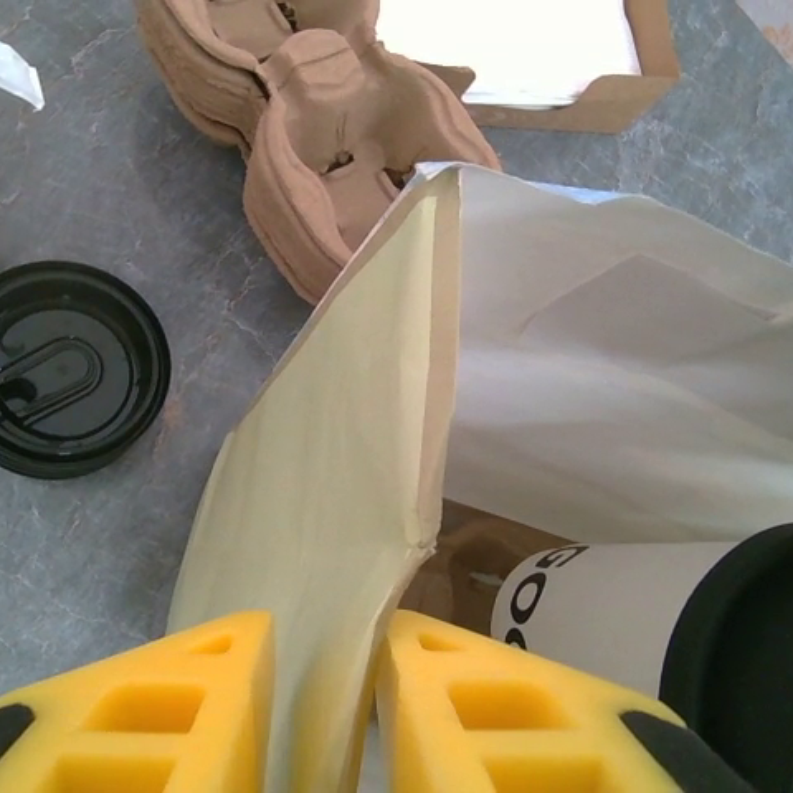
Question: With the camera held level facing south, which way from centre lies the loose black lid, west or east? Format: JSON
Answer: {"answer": "east"}

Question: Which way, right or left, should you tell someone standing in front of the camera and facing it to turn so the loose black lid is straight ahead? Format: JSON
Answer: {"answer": "right"}

